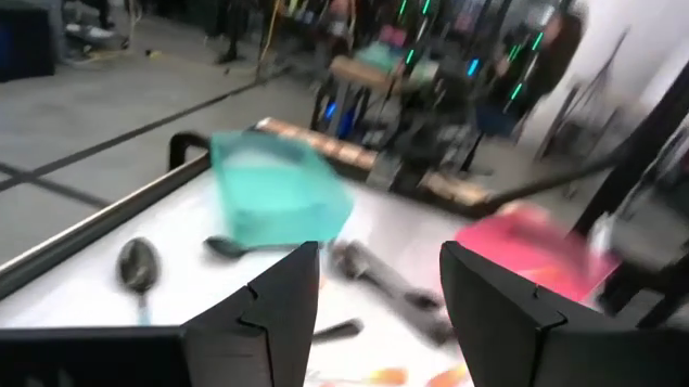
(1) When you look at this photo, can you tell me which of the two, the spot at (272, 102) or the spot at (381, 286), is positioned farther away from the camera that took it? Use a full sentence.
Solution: Looking at the spot at (272, 102) and the spot at (381, 286), the one further back is the spot at (272, 102).
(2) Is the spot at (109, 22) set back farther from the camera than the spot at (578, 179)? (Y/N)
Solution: Y
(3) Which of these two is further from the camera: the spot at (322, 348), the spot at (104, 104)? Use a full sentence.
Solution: Of the spot at (322, 348) and the spot at (104, 104), the camera is farther from the spot at (104, 104).
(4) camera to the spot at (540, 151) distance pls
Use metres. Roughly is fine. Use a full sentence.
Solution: The spot at (540, 151) has a depth from the camera of 4.1 m.
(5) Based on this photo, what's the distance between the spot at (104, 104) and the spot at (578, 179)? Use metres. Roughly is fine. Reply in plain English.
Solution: Straight-line distance, the spot at (104, 104) to the spot at (578, 179): 3.0 m.
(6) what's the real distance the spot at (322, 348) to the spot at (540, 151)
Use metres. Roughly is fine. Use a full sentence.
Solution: The straight-line distance between the spot at (322, 348) and the spot at (540, 151) is 4.4 m.
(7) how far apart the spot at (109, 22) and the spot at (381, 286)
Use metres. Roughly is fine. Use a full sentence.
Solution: distance from the spot at (109, 22) to the spot at (381, 286) is roughly 4.6 m
